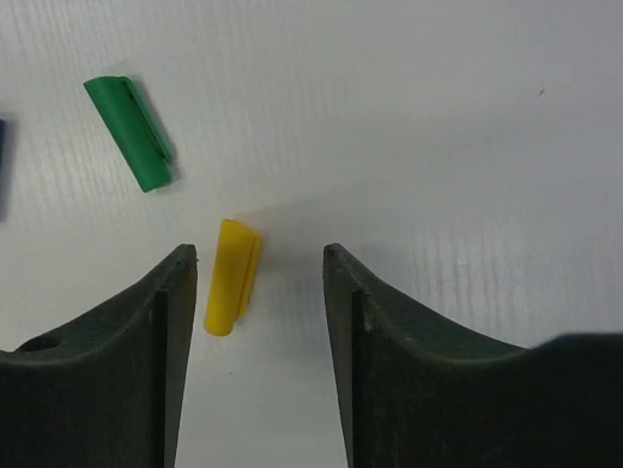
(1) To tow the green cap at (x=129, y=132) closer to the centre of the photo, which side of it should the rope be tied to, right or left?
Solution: right
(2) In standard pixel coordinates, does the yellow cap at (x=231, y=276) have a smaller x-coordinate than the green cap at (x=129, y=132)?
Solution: no
